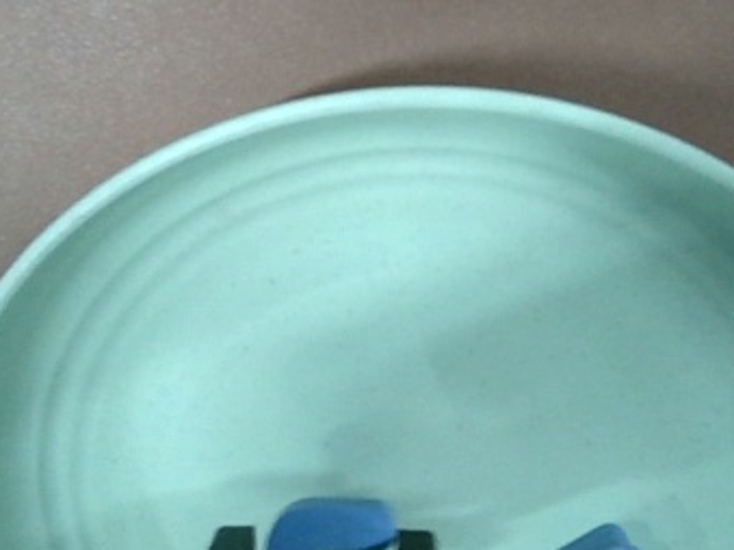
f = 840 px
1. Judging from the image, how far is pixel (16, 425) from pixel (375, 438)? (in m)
approximately 0.076 m
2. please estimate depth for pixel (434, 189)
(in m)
approximately 0.159 m
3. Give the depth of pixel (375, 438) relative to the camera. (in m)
approximately 0.182 m
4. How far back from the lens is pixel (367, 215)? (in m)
approximately 0.163 m
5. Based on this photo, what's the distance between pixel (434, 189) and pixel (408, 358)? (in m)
approximately 0.037 m
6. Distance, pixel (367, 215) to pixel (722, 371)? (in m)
approximately 0.078 m
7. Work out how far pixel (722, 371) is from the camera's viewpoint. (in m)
approximately 0.168 m
